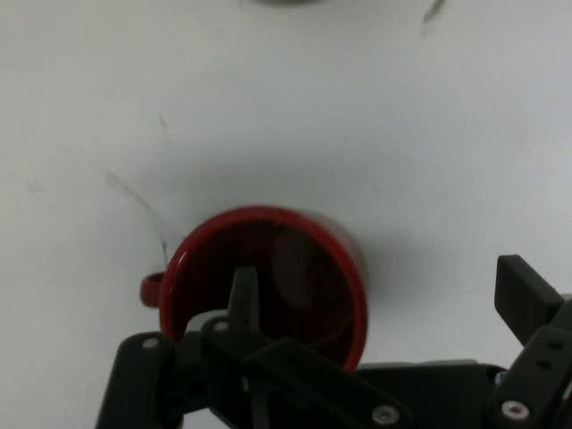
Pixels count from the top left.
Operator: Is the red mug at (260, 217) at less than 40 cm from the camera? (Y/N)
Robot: Y
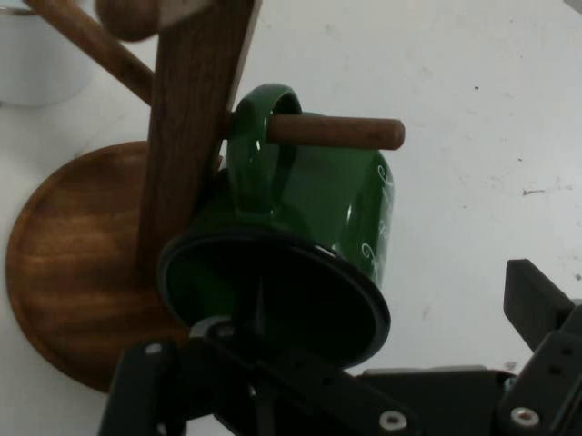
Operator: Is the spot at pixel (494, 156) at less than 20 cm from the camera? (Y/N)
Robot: N
